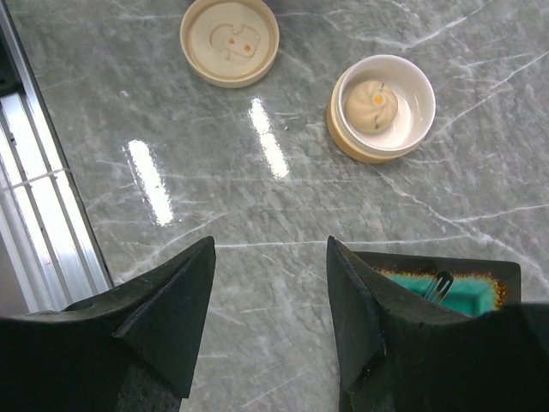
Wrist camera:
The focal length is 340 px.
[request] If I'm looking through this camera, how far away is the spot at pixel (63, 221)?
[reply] 15.2 inches
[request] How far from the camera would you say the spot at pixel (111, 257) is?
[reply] 15.2 inches
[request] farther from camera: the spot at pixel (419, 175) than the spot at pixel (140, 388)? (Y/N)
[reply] Y
